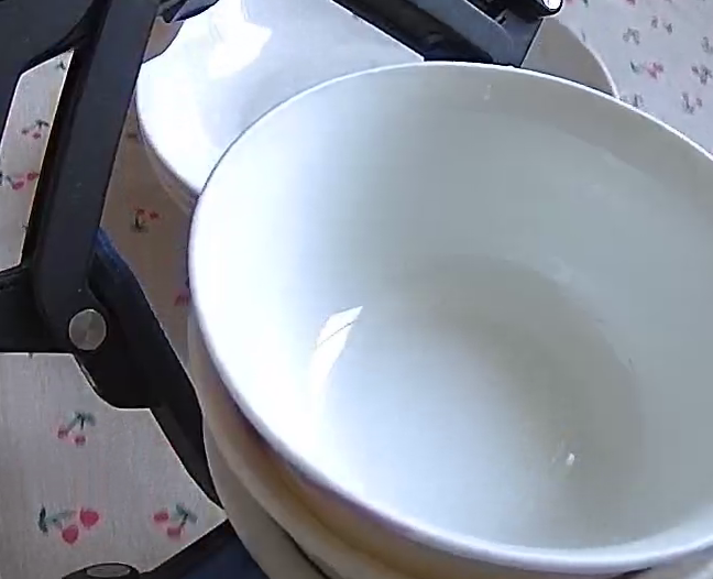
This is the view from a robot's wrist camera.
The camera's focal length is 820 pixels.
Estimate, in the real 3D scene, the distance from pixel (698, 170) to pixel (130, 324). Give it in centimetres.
10.8
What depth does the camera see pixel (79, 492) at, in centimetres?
23.6
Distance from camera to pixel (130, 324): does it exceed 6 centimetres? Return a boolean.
true
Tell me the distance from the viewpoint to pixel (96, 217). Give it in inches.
5.5
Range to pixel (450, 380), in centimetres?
15.1
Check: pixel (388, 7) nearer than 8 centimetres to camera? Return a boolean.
false
